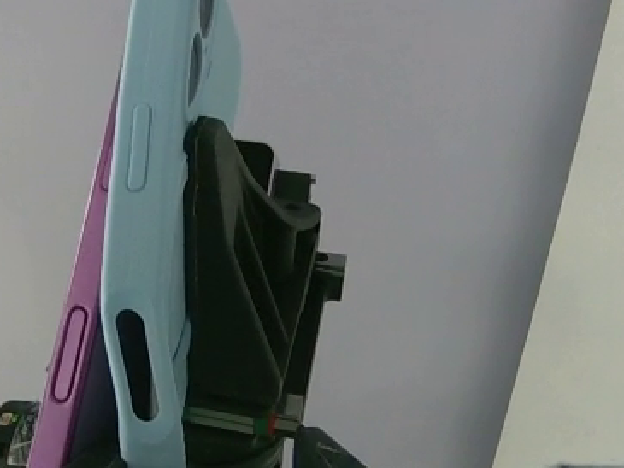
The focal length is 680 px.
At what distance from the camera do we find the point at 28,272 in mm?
628

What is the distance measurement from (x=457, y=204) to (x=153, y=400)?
0.620 metres

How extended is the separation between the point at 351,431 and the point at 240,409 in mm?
549

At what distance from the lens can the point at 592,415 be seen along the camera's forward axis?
0.550 metres

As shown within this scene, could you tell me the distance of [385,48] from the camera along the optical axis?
68.3 centimetres

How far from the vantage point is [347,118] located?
0.684 metres

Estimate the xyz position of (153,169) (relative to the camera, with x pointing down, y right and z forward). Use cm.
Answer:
(-1.1, -2.7, 11.1)

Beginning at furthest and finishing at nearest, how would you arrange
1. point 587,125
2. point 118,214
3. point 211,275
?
point 587,125, point 211,275, point 118,214

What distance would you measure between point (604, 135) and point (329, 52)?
0.260m

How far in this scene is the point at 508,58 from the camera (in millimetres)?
700

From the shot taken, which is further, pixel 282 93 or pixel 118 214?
pixel 282 93

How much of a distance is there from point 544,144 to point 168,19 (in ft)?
2.138

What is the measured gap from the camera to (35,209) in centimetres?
62.3

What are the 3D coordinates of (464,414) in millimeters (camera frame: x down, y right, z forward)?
(184, 154, 728)

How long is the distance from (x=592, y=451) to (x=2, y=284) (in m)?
0.526

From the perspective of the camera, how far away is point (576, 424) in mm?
568

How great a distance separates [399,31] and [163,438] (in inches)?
24.75

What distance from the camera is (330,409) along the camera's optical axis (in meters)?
0.712

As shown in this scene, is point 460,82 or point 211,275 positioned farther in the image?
point 460,82

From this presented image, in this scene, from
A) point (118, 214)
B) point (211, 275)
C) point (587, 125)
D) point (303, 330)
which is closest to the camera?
point (118, 214)

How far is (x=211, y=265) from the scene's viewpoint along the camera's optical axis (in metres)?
0.167

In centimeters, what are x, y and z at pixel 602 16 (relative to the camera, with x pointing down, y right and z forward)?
(-21.9, 28.8, 70.5)

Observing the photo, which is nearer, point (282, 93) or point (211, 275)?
point (211, 275)
